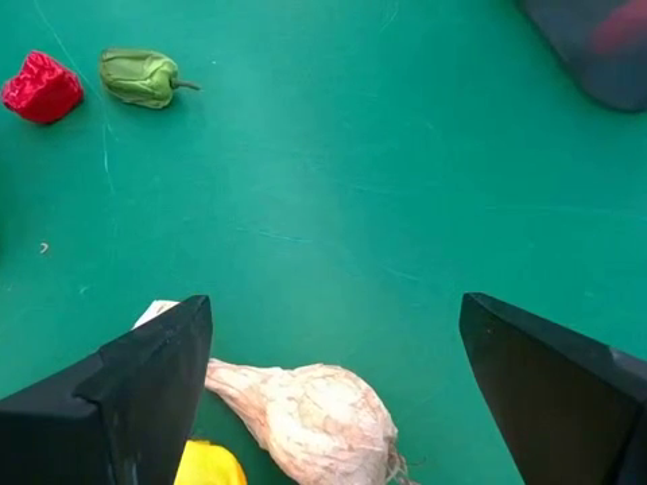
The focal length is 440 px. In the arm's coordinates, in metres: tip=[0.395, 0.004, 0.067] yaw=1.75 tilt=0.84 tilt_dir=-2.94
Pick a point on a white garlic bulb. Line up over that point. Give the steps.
White garlic bulb: at (312, 412)
Spot straight below the gripper: (324, 360)
Gap right in the picture ≈ -0.005 m
Gap up in the picture ≈ -0.017 m
Picture right, in the arm's axes = (cos(yaw), sin(yaw)) = (cos(1.75), sin(1.75)) = (-0.178, 0.984)
Picture up, in the arm's axes = (-sin(yaw), cos(yaw)) = (-0.984, -0.178)
Move = gap right × picture right + gap up × picture up = -0.005 × (-0.178, 0.984) + (-0.017) × (-0.984, -0.178) = (0.018, -0.002) m
Target = tip + move = (0.395, 0.004) + (0.018, -0.002) = (0.413, 0.002) m
Length of the move = √(0.018² + (-0.002)²) = 0.018 m
Lined up to begin with (within 0.02 m)? 0.018 < 0.02, so yes
